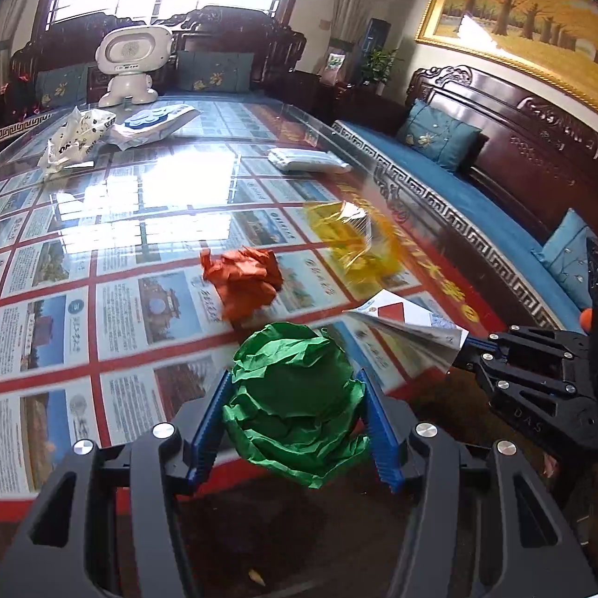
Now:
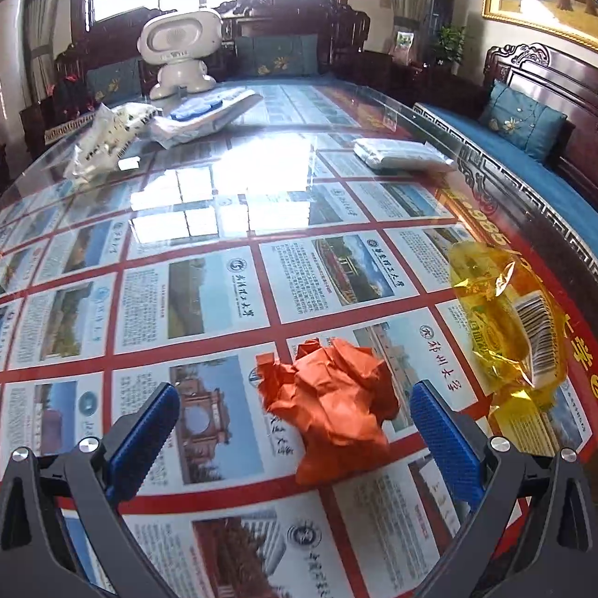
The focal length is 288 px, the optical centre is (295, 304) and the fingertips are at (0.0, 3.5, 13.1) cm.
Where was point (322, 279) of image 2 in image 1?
[238, 232]
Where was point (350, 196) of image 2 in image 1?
[261, 187]
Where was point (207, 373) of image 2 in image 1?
[163, 281]
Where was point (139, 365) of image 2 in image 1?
[116, 279]
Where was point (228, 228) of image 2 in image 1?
[174, 204]
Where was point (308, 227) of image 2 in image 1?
[229, 205]
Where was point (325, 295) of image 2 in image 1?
[239, 241]
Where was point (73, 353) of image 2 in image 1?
[62, 278]
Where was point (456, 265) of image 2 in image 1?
[336, 229]
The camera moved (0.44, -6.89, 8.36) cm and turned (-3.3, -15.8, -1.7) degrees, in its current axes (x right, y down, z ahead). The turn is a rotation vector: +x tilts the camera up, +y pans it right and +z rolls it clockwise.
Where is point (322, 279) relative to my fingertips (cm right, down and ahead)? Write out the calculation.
Same point in image 1: (238, 232)
Lens distortion: small
Without the rotation = (238, 232) rotated by (3.3, 15.8, 1.7) degrees = (320, 215)
Parallax in y = 215 − 279 = -64 px
Pixels from centre = 215 − 304 = -89 px
Depth = (focal length × move down − pixels from centre × move ahead) / parallax = (288 × (-6.89) − (-89) × 8.36) / (-64) = (-1984.32 − (-744.04)) / (-64) = -1240.28 / (-64) = 19.4 cm
Right of the camera = (x − centre x) × depth / focal length = (322 − 295) × 19.4 / 288 = 1.8 cm
Down from the camera = (y − centre y) × depth / focal length = (279 − 304) × 19.4 / 288 = -1.7 cm
Offset = (right, down, depth) − fingertips = (1.8, -1.7, 19.4) − (0.0, 3.5, 13.1) = (1.8, -5.2, 6.3) cm
Between the fingers? no
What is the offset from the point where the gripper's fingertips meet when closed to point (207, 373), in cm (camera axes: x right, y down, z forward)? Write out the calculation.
Same point in image 1: (163, 281)
Lens distortion: small
Without the rotation = (163, 281) rotated by (3.3, 15.8, 1.7) degrees = (251, 264)
Parallax in y = 264 − 373 = -109 px
Pixels from centre = 264 − 304 = -40 px
Depth = (focal length × move down − pixels from centre × move ahead) / parallax = (288 × (-6.89) − (-40) × 8.36) / (-109) = (-1984.32 − (-334.4)) / (-109) = -1649.92 / (-109) = 15.1 cm
Right of the camera ≈ -4.9 cm
Down from the camera ≈ 3.8 cm
Offset = (right, down, depth) − fingertips = (-4.9, 3.8, 15.1) − (0.0, 3.5, 13.1) = (-4.9, 0.3, 2.0) cm
Between the fingers? no
